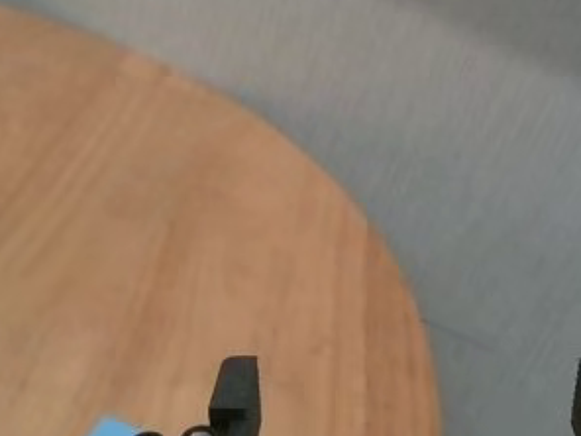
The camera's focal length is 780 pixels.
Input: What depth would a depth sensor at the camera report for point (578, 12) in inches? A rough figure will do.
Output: 19 inches from the camera.
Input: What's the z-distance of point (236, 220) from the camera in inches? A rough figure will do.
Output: Maybe 18 inches.
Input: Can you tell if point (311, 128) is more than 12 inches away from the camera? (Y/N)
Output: Y.
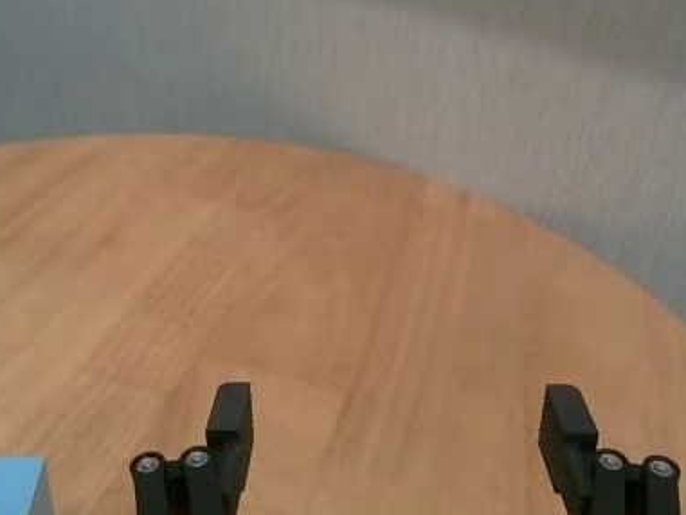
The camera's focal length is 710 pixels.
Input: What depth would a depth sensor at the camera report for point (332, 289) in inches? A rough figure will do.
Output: 16 inches from the camera.
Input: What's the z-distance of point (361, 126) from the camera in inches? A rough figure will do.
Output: Maybe 22 inches.
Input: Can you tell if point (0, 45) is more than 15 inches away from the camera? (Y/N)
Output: Y.
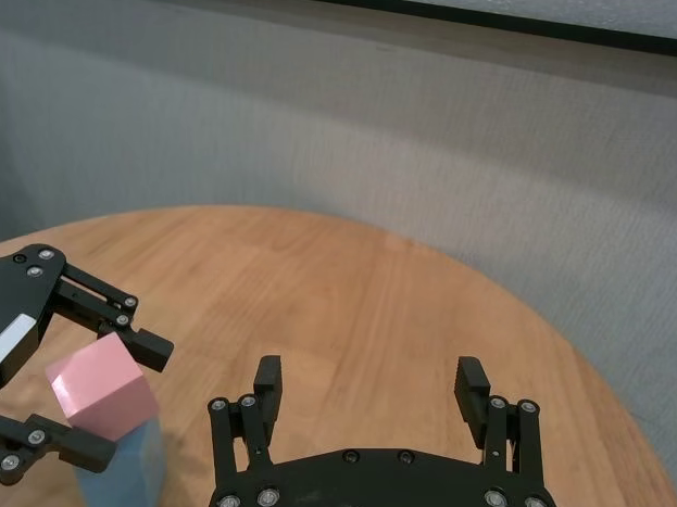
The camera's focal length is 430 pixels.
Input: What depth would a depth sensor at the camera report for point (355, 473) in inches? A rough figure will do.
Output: 4 inches from the camera.
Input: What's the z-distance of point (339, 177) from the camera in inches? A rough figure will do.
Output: Maybe 21 inches.
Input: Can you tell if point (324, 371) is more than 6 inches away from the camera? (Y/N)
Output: Y.
